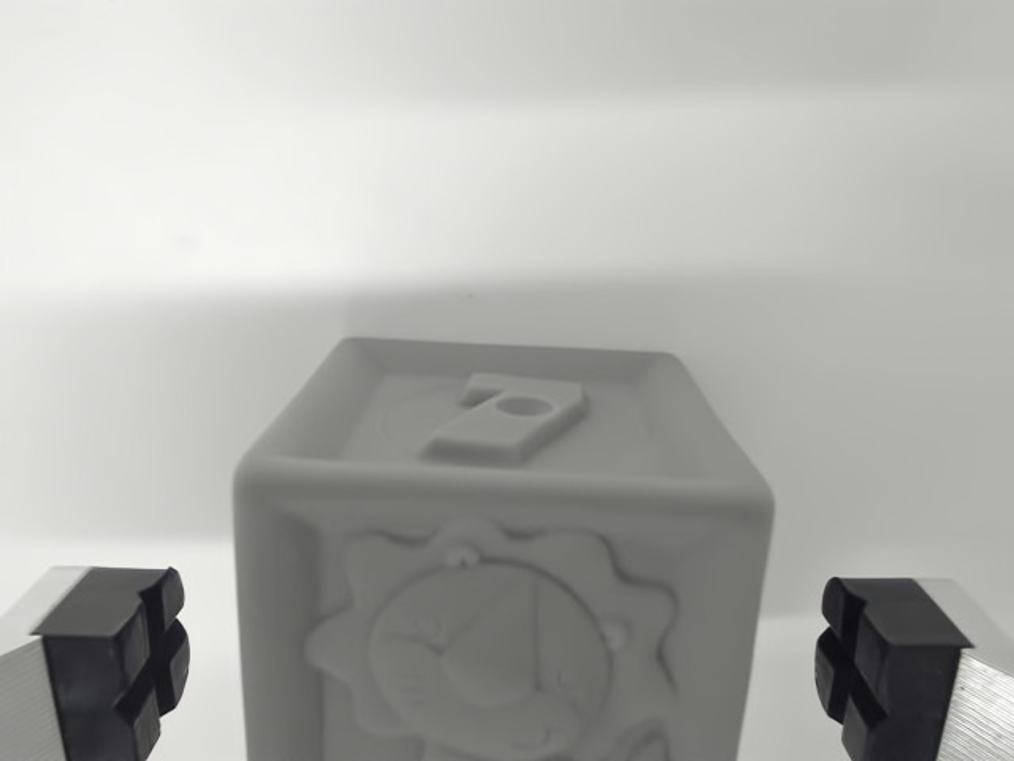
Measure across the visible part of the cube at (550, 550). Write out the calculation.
Real size ≈ 5.5 cm
Endpoints: (236, 550), (767, 550)
Size in the image = 767 - 236 = 531 px
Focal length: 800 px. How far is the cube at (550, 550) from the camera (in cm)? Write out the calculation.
Depth = focal length · real size / size in the image = 800 · 5.5 / 531 = 8.3 cm
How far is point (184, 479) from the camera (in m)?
0.135
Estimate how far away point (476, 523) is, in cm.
8.3
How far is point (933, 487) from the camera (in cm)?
13.5
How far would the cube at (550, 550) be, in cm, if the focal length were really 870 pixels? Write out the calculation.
Depth = focal length · real size / size in the image = 870 · 5.5 / 531 = 9.0 cm
